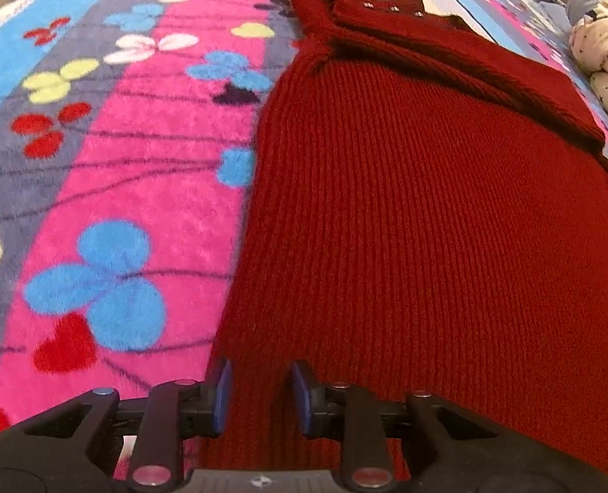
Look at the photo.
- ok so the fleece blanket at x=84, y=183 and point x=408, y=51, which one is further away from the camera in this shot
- point x=408, y=51
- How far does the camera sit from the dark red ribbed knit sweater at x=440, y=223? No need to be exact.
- approx. 24 cm
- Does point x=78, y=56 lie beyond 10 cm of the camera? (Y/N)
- Y
